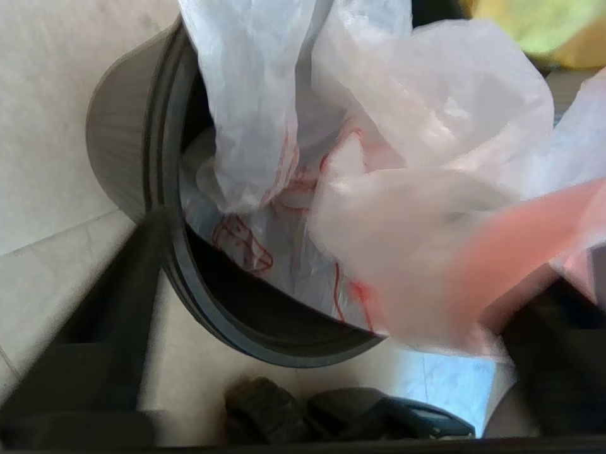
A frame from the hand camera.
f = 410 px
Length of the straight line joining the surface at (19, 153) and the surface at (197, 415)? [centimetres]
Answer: approx. 38.6 cm
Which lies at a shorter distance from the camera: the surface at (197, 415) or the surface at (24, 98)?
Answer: the surface at (24, 98)
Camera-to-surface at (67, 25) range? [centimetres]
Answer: approx. 35.7 cm
